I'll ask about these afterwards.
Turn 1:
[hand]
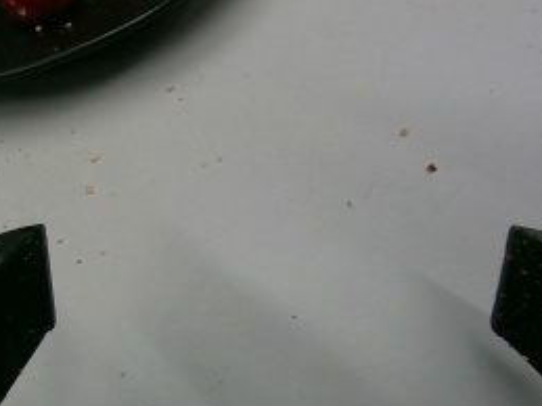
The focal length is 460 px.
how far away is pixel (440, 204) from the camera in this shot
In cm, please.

~13.0 cm

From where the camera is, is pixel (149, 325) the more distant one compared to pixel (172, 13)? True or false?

false

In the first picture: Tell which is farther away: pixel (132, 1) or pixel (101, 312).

pixel (132, 1)

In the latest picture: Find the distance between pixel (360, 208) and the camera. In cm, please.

~13.1 cm

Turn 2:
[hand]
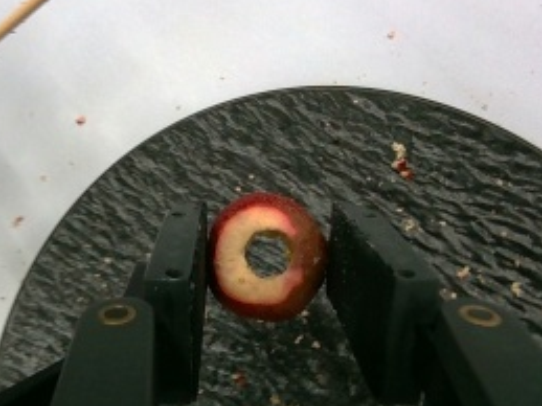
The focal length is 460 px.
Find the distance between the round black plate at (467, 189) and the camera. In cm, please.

~15.5 cm

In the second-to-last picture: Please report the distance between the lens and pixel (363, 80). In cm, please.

~15.9 cm

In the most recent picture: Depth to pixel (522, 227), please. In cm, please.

~14.8 cm

